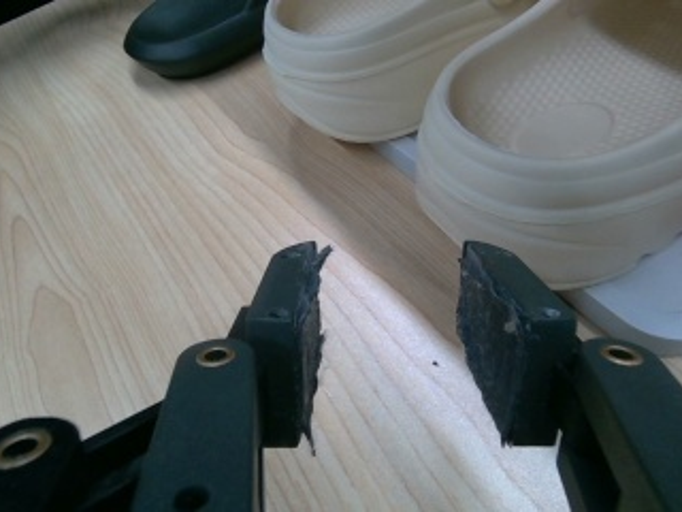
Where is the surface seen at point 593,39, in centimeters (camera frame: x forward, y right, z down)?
(17.6, 9.8, -8.4)

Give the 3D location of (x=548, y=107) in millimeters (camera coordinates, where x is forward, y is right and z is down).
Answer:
(167, 76, -54)

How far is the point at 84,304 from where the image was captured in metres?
0.211

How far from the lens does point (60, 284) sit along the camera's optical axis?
0.220 m

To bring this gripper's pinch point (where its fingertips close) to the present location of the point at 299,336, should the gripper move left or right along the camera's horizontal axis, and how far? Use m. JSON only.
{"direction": "left", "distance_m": 0.019}

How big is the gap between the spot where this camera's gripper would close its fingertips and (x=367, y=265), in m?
0.081

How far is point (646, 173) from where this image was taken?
122mm

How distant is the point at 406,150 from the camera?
21.3 cm

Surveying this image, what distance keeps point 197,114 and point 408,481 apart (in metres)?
0.231

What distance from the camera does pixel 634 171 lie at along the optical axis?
0.121m

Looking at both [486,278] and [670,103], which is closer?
[486,278]

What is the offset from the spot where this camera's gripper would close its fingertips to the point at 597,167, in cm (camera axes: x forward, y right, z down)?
(0.8, 5.6, -3.2)

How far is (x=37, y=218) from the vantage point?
250 millimetres

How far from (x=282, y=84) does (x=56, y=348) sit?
0.493 feet

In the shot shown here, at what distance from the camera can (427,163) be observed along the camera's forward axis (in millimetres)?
150

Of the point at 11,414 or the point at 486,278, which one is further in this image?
the point at 11,414

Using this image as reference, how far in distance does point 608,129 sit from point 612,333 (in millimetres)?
71

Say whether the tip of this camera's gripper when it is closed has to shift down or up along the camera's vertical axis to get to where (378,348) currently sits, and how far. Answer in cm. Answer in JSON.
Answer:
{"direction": "down", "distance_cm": 2.6}

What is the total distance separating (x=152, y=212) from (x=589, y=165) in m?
0.198

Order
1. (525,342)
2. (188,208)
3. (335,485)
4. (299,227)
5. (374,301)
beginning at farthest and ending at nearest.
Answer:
(188,208), (299,227), (374,301), (335,485), (525,342)

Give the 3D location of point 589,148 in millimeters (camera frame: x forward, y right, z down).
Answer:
(154, 84, -36)

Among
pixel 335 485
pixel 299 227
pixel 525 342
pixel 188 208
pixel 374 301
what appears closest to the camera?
pixel 525 342

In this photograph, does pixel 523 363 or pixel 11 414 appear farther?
pixel 11 414

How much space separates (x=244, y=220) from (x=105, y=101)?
0.161 m

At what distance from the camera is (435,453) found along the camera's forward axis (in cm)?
14.7

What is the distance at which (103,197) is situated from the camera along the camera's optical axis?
250 mm

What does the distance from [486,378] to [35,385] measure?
7.32 inches
